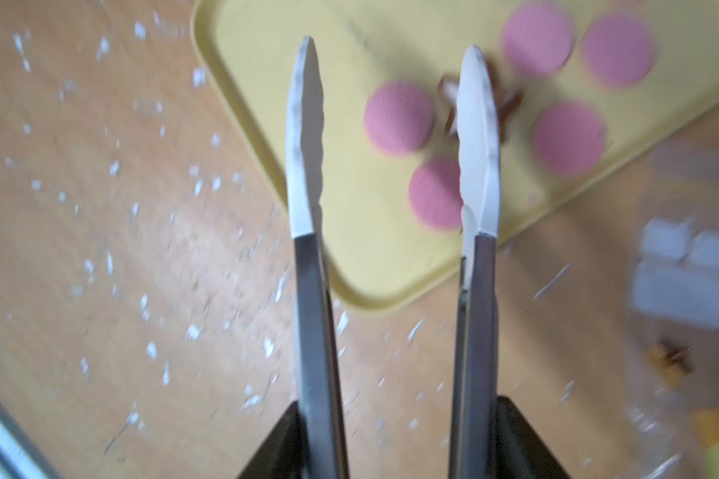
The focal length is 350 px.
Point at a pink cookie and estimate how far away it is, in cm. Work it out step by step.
Pixel: (401, 108)
Edge pixels: (364, 117), (433, 117)
Size in the image = 433 − 364 = 69 px
Actual size ≈ 4.3 cm
Depth = focal length × actual size / size in the image = 350 × 4.3 / 69 = 21.8 cm
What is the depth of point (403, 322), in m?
0.218
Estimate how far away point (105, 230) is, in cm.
22.8
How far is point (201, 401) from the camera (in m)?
0.222
